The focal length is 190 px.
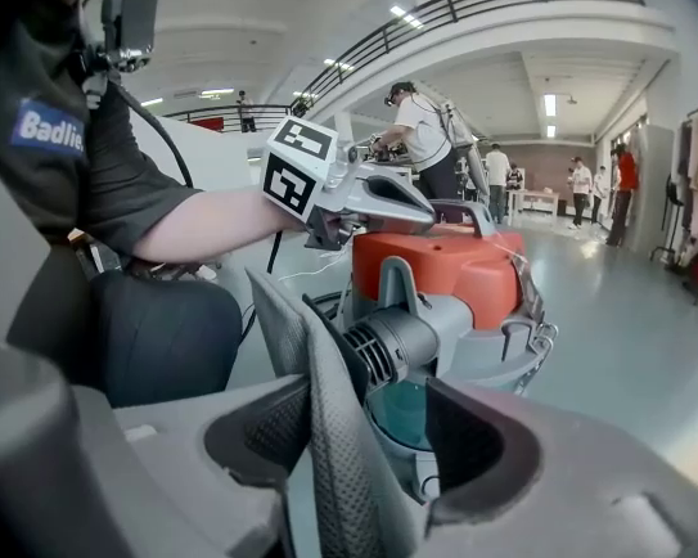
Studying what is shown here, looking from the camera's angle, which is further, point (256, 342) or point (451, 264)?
point (256, 342)

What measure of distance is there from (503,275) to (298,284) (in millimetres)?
1182

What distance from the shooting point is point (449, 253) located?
5.70 inches

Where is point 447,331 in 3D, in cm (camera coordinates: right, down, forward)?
(7.8, 4.2, 14.0)

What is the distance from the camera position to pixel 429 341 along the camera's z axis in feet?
0.448

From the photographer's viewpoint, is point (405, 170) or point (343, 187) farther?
point (405, 170)

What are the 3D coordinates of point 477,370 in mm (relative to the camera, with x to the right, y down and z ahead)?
(118, 86, 148)

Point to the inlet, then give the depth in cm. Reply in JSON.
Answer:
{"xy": [387, 337], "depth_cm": 13.3}

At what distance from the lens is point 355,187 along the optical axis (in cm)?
20.7

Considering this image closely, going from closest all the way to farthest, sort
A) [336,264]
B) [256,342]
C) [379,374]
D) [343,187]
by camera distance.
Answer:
[379,374]
[343,187]
[256,342]
[336,264]

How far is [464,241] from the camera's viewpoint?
169mm

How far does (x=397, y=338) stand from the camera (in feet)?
0.437

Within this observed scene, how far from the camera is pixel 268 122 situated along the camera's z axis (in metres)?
4.572

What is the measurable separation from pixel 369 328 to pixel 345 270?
1193 mm

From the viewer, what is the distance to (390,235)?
0.204 meters

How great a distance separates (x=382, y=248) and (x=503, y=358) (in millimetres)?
161

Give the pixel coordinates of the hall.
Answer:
(426, 131)

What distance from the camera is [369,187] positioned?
21.9 cm

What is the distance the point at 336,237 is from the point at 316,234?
0.99 inches
